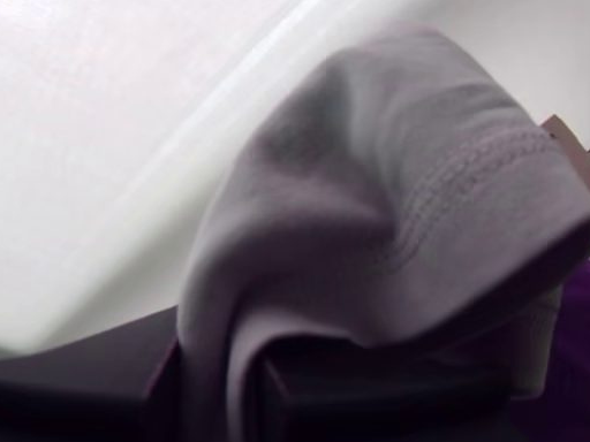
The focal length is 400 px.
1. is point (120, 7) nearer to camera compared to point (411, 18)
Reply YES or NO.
YES
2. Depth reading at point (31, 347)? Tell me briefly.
The depth is 0.696 m.
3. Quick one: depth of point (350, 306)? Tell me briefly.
0.078 m, roughly.
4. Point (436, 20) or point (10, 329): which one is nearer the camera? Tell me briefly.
Point (436, 20), I think.
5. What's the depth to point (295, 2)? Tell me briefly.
It's roughly 0.315 m from the lens.
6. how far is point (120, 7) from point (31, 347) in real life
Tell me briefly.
~0.761 m
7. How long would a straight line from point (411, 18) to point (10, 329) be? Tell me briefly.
About 0.854 m, straight-line.
